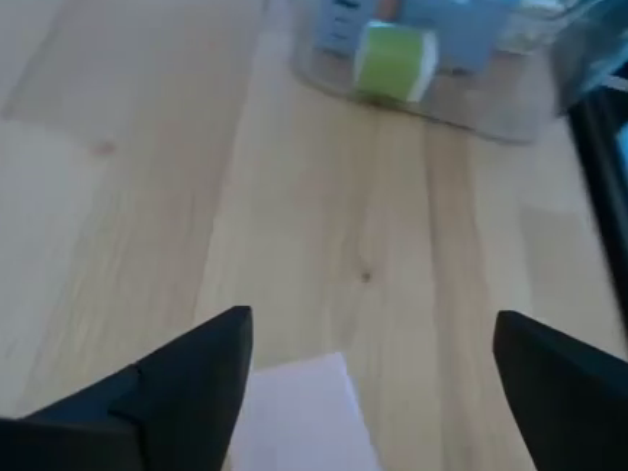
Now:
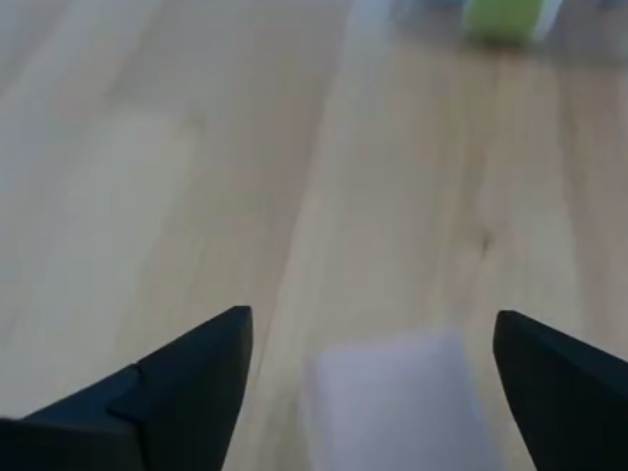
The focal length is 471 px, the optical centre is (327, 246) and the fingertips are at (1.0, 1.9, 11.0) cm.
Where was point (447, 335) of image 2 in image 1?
[336, 358]
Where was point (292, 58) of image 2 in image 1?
[199, 90]
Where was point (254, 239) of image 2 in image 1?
[170, 264]
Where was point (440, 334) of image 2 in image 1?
[333, 361]
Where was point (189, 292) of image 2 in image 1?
[108, 311]
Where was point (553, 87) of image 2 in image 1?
[421, 145]
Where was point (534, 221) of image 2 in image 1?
[402, 261]
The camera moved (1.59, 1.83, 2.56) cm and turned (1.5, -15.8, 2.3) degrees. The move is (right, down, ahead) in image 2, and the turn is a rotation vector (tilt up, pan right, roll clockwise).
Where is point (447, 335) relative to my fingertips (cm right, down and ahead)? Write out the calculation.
Same point in image 1: (336, 358)
Lens distortion: small
Without the rotation = (336, 358) rotated by (-1.5, 15.8, -2.3) degrees = (476, 374)
Parallax in y = 374 - 335 = 39 px
Pixels from centre = 374 - 246 = 128 px
Depth = (focal length · move down - pixels from centre · move ahead) / parallax = (471 · 1.83 - 128 · 2.56) / 39 = (861.93 - 327.68) / 39 = 534.25 / 39 = 13.7 cm
Right of the camera = (x - centre x) · depth / focal length = (447 - 327) · 13.7 / 471 = 3.5 cm
Down from the camera = (y - centre y) · depth / focal length = (335 - 246) · 13.7 / 471 = 2.6 cm
From the fingertips = (right, down, depth) - fingertips = (3.5, 2.6, 13.7) - (1.0, 1.9, 11.0) = (2.5, 0.7, 2.7) cm
Between the fingers? no
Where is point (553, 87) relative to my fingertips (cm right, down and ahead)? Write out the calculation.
Same point in image 1: (421, 145)
Lens distortion: small
Without the rotation = (421, 145) rotated by (-1.5, 15.8, -2.3) degrees = (562, 142)
Parallax in y = 142 - 87 = 55 px
Pixels from centre = 142 - 246 = -104 px
Depth = (focal length · move down - pixels from centre · move ahead) / parallax = (471 · 1.83 - (-104) · 2.56) / 55 = (861.93 - (-266.24)) / 55 = 1128.17 / 55 = 20.5 cm
Right of the camera = (x - centre x) · depth / focal length = (553 - 327) · 20.5 / 471 = 9.8 cm
Down from the camera = (y - centre y) · depth / focal length = (87 - 246) · 20.5 / 471 = -6.9 cm
From the fingertips = (right, down, depth) - fingertips = (9.8, -6.9, 20.5) - (1.0, 1.9, 11.0) = (8.8, -8.8, 9.5) cm
Between the fingers? no
